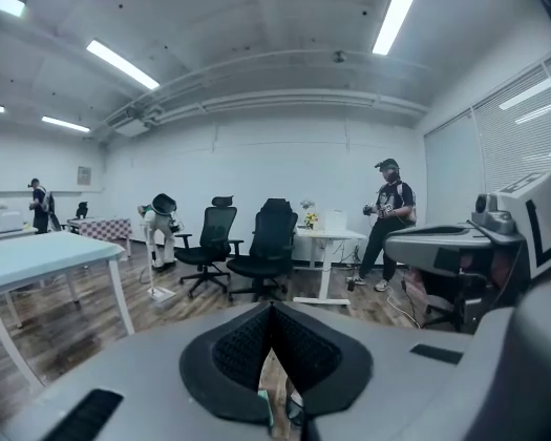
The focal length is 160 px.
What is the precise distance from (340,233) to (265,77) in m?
3.008

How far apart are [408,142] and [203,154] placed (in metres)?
3.984

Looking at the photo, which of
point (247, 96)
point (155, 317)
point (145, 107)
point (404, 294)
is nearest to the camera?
point (155, 317)

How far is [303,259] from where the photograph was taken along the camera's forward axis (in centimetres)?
272.7

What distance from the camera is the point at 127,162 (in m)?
3.241

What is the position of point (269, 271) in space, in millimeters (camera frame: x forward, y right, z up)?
(1277, -51, -425)

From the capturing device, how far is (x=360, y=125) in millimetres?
2435

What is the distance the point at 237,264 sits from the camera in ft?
4.626

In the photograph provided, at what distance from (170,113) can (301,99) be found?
2448 millimetres

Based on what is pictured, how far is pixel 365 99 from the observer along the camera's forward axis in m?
1.954

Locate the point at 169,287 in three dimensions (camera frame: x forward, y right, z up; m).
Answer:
(1.640, -1.309, -0.825)

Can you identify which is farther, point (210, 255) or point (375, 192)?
point (375, 192)

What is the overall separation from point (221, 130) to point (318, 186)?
7.176ft

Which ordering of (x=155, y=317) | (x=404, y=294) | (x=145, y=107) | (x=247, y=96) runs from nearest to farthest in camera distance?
(x=155, y=317) → (x=404, y=294) → (x=247, y=96) → (x=145, y=107)

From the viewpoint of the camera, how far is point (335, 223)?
1.634 meters

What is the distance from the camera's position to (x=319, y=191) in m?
2.629

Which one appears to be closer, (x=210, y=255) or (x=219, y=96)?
(x=210, y=255)

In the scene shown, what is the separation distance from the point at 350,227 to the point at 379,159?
51.88 inches

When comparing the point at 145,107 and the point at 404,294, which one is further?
the point at 145,107

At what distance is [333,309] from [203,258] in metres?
1.461

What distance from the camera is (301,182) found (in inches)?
105.18

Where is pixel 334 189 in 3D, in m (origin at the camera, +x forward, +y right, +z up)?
(2.585, 0.996, 0.527)

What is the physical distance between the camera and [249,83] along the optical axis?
98.34 inches
